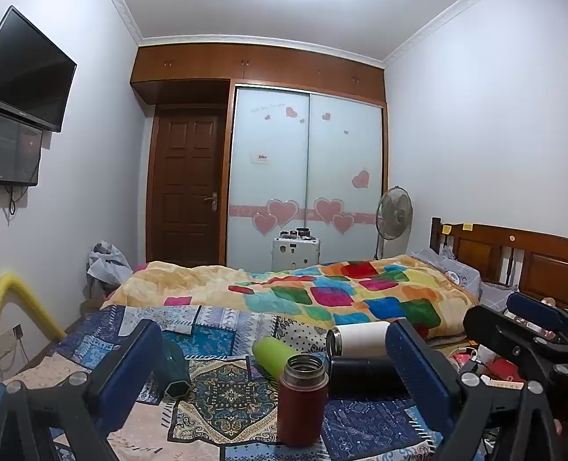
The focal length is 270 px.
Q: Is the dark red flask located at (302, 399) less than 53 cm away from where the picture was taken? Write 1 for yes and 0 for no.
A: 1
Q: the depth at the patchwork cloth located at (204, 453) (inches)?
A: approximately 9.1 in
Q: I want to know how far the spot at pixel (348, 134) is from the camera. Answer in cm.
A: approximately 242.6 cm
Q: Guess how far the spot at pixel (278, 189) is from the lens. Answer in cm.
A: approximately 237.2 cm
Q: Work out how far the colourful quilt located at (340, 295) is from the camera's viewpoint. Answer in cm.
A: approximately 102.5 cm
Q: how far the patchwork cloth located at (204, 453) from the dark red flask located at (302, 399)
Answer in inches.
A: approximately 5.6 in
